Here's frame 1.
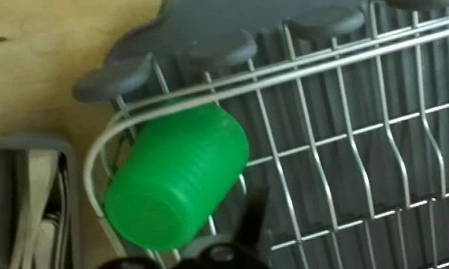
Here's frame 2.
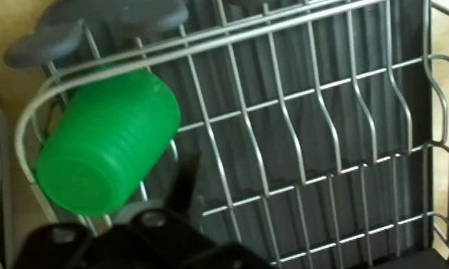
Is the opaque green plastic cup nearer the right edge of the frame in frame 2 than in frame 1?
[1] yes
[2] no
2
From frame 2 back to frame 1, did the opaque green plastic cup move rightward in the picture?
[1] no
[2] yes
2
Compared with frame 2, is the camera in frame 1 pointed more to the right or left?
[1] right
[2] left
2
